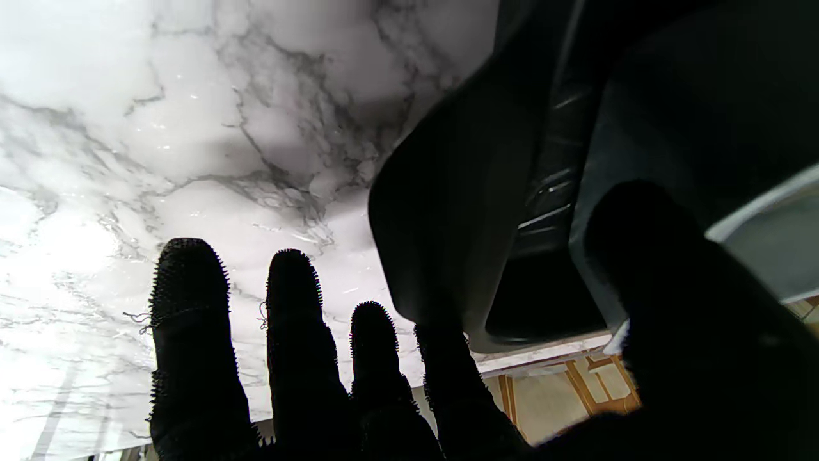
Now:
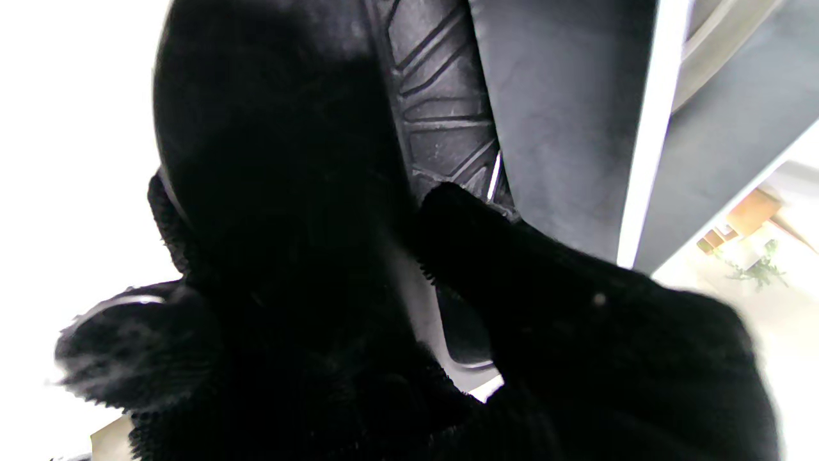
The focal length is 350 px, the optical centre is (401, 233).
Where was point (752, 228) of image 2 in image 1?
out of view
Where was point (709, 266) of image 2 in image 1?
out of view
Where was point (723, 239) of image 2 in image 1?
out of view
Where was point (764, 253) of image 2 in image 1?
out of view
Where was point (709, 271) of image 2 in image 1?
out of view
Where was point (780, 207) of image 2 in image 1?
out of view
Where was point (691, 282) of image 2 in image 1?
out of view
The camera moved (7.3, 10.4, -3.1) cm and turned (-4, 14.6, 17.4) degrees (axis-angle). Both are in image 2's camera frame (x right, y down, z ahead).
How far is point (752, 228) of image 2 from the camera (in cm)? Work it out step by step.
Same point in image 1: out of view, so can't triangulate
Depth ~ 85.4 cm
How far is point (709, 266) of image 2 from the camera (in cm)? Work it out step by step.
Same point in image 1: out of view, so can't triangulate
Depth ~ 83.0 cm
